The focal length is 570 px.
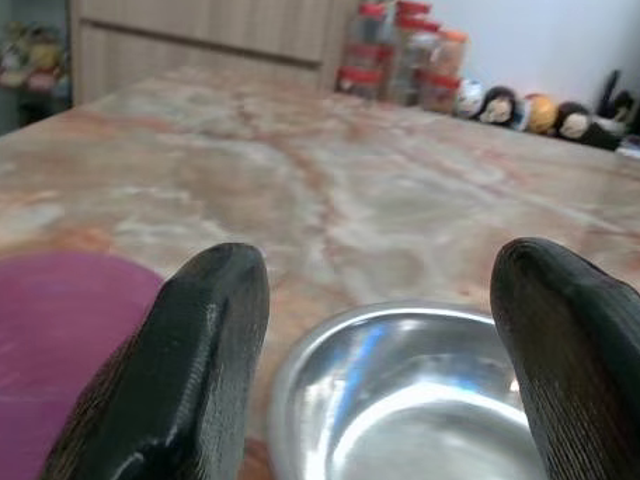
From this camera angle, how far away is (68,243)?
1.236 feet

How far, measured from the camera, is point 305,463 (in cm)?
21.2

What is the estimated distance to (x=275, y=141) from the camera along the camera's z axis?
2.114 feet

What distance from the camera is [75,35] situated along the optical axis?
1.253 meters

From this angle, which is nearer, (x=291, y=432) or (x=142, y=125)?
(x=291, y=432)

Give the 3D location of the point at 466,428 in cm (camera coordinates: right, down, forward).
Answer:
(7.0, 8.9, 27.1)

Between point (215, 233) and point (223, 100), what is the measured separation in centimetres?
39.8

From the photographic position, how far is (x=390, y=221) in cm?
49.3

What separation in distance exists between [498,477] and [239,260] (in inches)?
8.33

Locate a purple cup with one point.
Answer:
[20,357]

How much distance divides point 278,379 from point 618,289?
0.559ft

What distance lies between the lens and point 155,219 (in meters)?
0.423

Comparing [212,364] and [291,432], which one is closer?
[212,364]

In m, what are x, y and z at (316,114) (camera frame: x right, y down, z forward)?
(-0.005, -0.173, 0.780)

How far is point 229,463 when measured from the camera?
0.245ft

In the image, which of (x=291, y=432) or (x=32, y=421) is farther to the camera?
(x=291, y=432)

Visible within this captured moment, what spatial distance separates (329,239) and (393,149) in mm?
287

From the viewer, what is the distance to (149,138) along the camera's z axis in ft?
1.919
